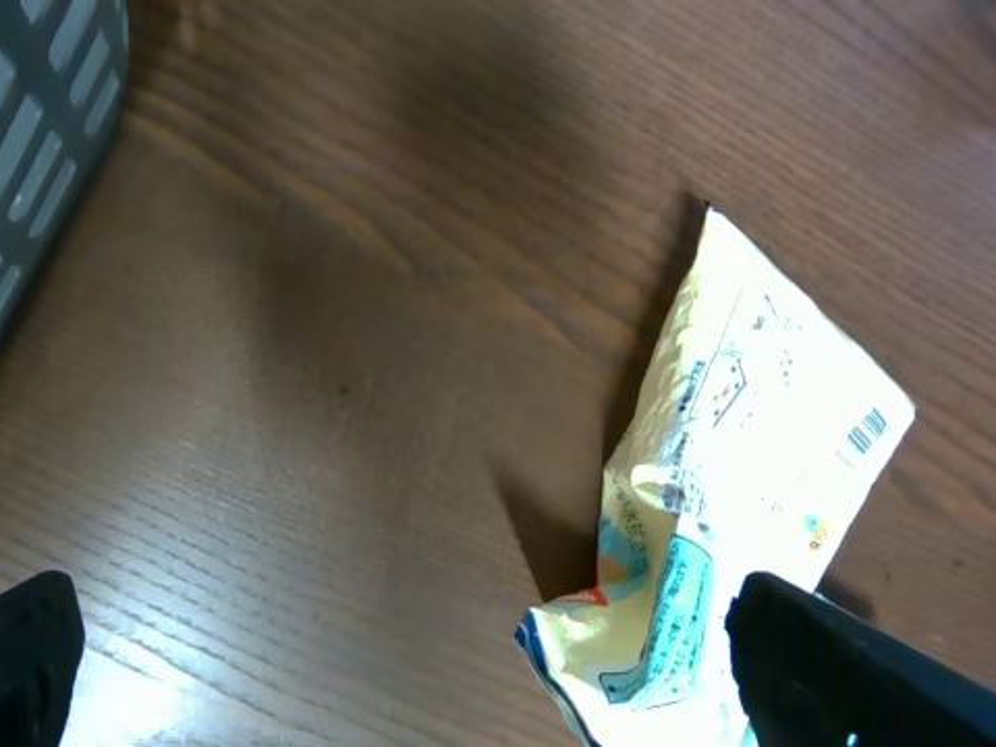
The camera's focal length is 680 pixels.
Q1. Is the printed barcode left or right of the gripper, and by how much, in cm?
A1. right: 18.4

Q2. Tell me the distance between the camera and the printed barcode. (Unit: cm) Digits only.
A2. 26.3

